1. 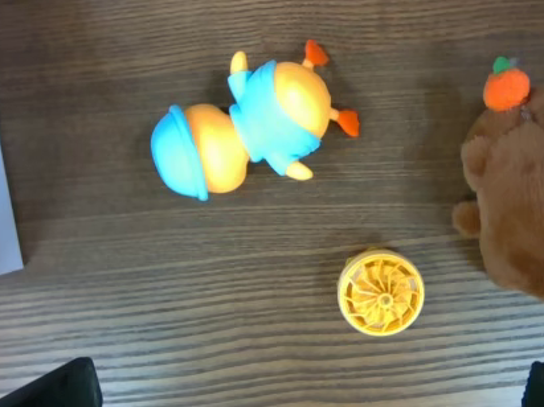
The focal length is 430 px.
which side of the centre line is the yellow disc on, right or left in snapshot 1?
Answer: Right.
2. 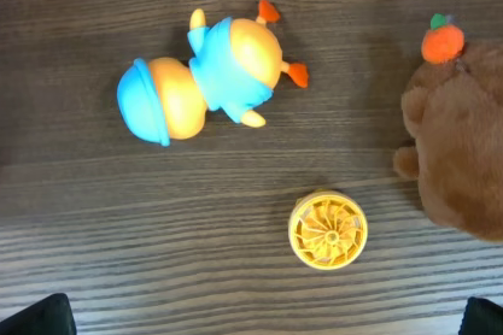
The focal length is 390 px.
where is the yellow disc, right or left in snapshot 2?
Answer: Right.
